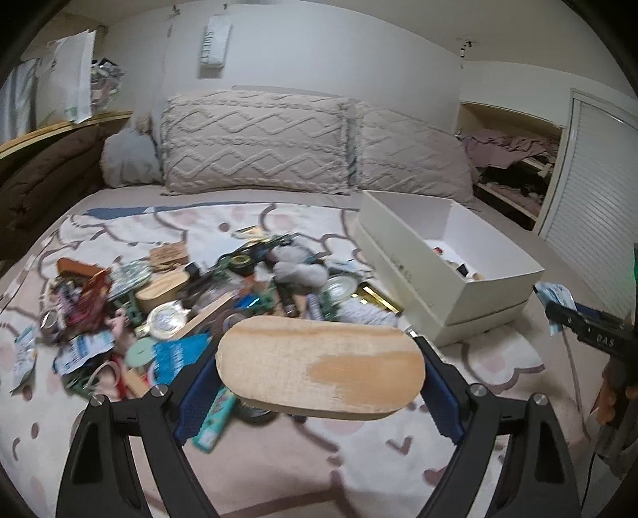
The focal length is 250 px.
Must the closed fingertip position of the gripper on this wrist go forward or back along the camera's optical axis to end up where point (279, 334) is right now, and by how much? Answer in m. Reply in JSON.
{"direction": "back", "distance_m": 0.037}

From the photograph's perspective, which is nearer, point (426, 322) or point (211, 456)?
point (211, 456)

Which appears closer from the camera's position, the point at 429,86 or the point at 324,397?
the point at 324,397

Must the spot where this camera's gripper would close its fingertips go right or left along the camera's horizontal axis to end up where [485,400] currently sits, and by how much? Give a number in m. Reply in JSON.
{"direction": "right", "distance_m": 0.057}

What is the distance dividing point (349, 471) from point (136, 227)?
0.569 metres

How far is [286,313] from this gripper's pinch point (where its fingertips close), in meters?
0.168

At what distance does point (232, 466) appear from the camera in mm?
151

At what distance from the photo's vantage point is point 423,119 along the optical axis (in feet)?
3.889

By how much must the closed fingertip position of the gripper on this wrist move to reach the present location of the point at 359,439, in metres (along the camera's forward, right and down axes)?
(0.056, 0.040, 0.118)

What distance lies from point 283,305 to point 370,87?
1.314m

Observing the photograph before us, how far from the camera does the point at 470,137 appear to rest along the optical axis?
1.123m

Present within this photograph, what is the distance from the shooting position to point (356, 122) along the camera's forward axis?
2.641 ft

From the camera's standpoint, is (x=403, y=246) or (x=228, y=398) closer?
(x=228, y=398)

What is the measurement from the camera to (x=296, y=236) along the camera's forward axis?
18.97 inches

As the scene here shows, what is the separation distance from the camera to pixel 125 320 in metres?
0.232

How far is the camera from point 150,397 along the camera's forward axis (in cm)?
6.2

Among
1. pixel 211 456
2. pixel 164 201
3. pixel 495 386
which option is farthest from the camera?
pixel 164 201

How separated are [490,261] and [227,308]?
50.8 cm

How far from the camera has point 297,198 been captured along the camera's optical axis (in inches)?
29.53

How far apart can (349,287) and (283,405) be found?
0.841ft

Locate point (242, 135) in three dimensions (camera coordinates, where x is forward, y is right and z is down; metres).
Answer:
(0.675, -0.238, -0.447)

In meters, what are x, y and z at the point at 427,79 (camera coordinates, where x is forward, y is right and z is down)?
(1.009, 0.670, -1.171)

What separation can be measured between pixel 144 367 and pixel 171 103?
0.837 meters

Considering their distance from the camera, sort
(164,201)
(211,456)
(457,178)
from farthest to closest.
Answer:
(457,178) > (164,201) > (211,456)

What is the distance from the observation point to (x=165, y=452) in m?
0.042

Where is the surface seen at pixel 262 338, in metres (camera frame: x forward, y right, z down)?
(0.093, -0.021, 0.026)

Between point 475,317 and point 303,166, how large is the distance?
704 mm
